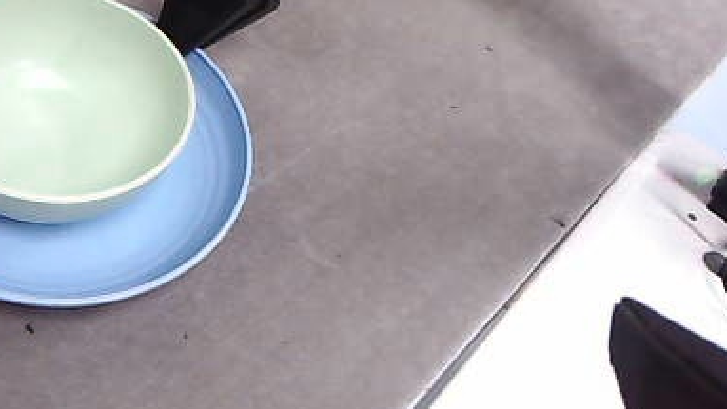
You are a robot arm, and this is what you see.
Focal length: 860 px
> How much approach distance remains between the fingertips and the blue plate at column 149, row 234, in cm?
30.1cm
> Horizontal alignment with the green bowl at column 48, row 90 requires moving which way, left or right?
Left
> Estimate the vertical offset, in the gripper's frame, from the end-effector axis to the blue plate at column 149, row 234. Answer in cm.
Down 14.7cm
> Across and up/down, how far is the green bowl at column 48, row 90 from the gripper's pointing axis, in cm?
Left 14.2cm, down 8.8cm
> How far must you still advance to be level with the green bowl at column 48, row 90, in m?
0.367m
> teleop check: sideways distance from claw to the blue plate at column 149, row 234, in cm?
Left 7.8cm
